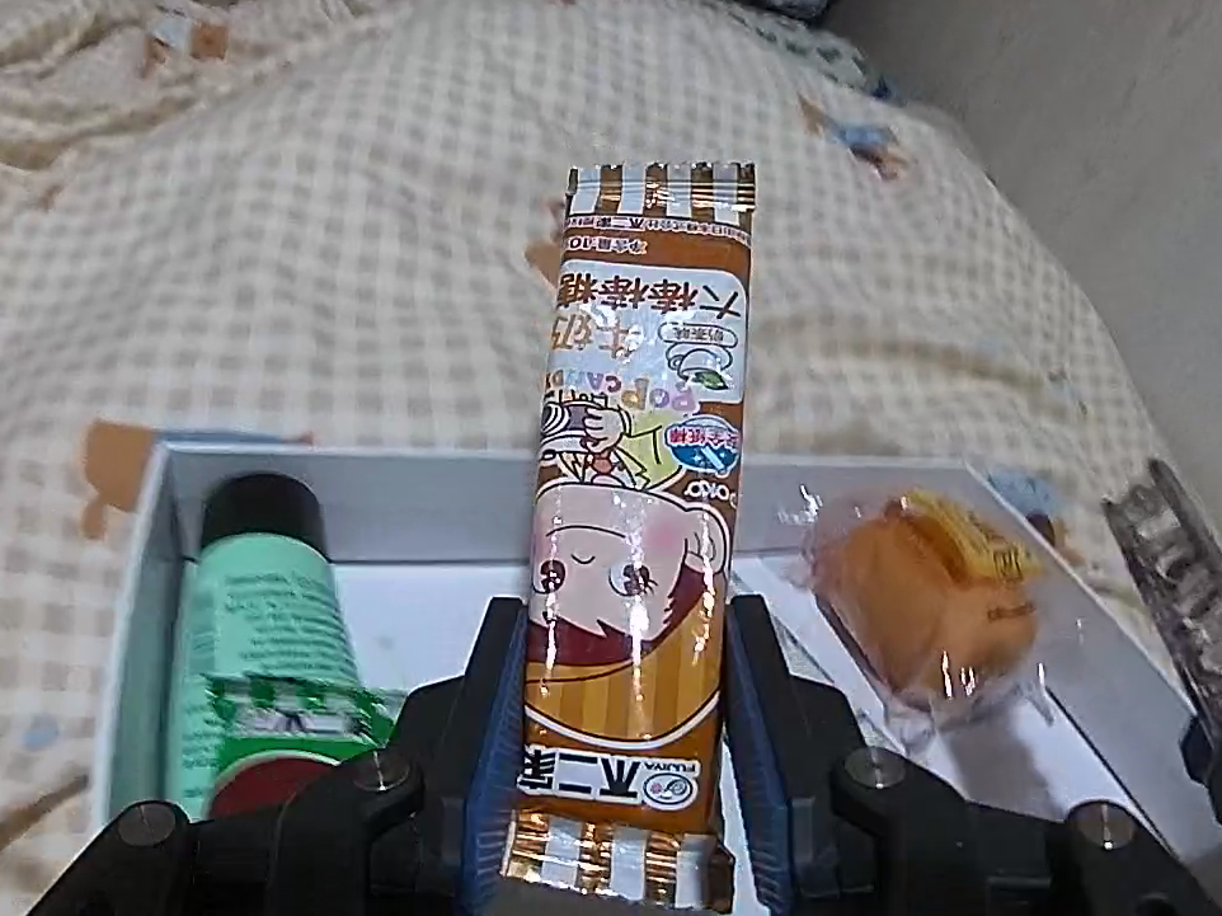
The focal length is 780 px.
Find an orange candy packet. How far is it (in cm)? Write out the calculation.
Pixel: (642, 475)
Edges: (532, 530), (734, 537)
Size in the image = √((734 − 532)² + (537 − 530)²) = 202 px
Physical size ≈ 3.1 cm
Depth = focal length × physical size ÷ size in the image = 780 × 3.1 ÷ 202 = 12.0 cm
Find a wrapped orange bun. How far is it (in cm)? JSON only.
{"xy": [933, 596], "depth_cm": 20.6}
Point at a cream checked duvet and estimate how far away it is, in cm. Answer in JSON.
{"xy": [134, 221], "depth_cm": 25.3}
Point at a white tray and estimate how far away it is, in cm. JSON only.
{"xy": [438, 482], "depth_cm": 19.6}
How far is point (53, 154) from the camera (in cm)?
29.9
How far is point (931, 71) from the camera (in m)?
1.133
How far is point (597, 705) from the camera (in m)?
0.107
